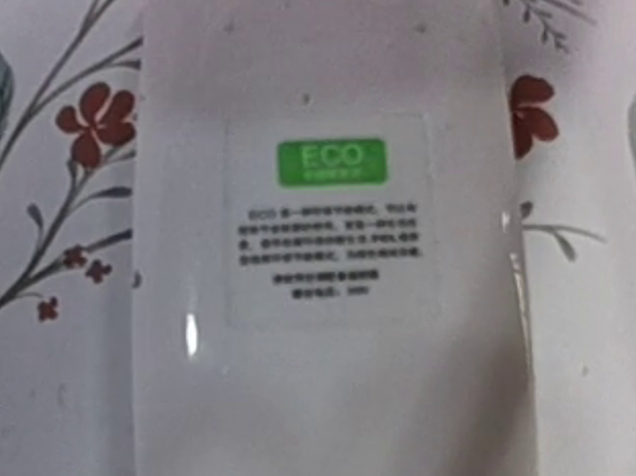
In camera coordinates, pixel (174,158) has a depth of 9 centimetres.
Looking through the camera, pixel (146,364) is about 9 centimetres away.
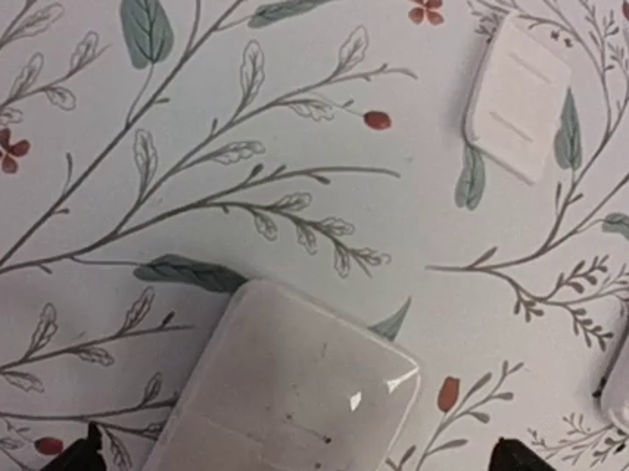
In camera coordinates, pixel (221,468) has a depth of 11 centimetres.
Looking through the camera, pixel (310,231) is about 13 centimetres away.
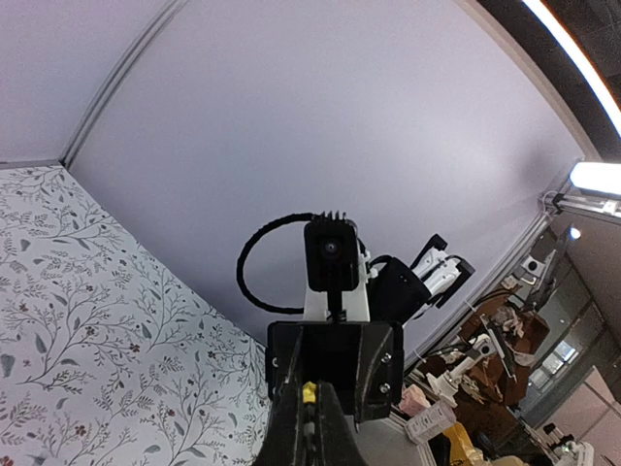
In camera coordinates, pixel (171,408) has a depth of 39 centimetres.
Looking through the camera, pixel (91,265) is about 50 centimetres away.
